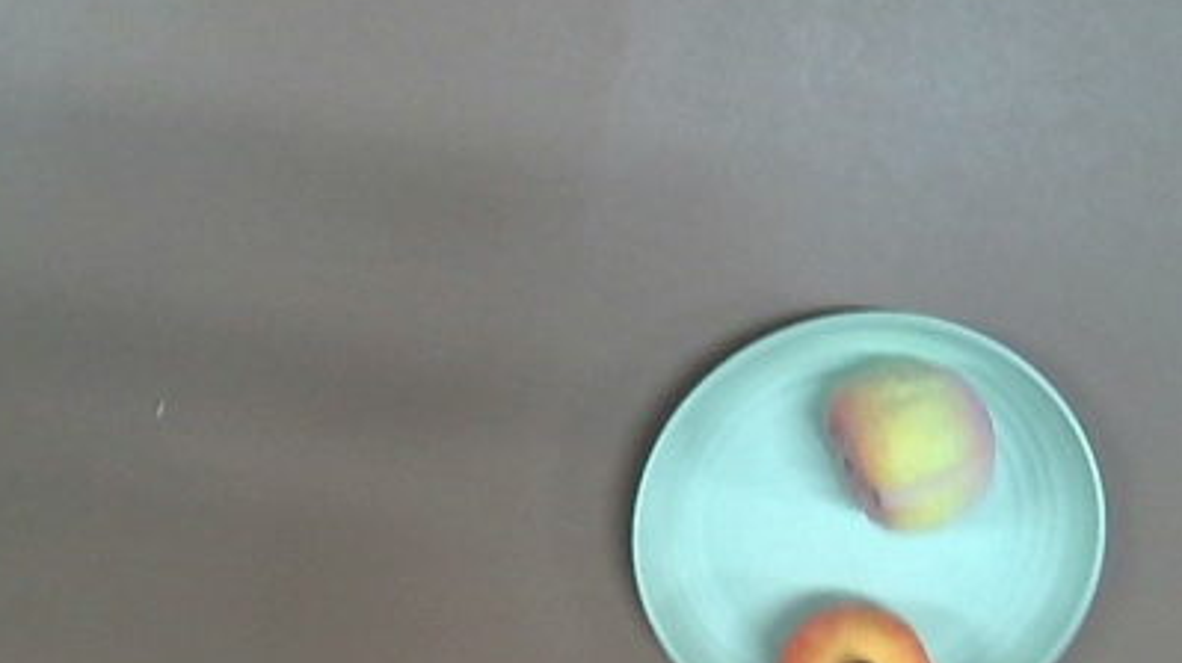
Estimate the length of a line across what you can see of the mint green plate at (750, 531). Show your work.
Real span ≈ 22.8 cm
Edge pixels: (632, 530), (1102, 521)
Span in the image = √((1102 − 632)² + (530 − 521)²) = 470 px
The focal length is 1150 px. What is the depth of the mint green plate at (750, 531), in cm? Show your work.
Distance from the camera = focal length × real span ÷ span in the image = 1150 × 22.8 ÷ 470 = 55.8 cm
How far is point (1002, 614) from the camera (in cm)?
57.5
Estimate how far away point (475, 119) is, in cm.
54.8
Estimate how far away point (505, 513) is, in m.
0.602
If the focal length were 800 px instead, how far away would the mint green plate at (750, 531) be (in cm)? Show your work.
Distance from the camera = focal length × real span ÷ span in the image = 800 × 22.8 ÷ 470 = 38.8 cm
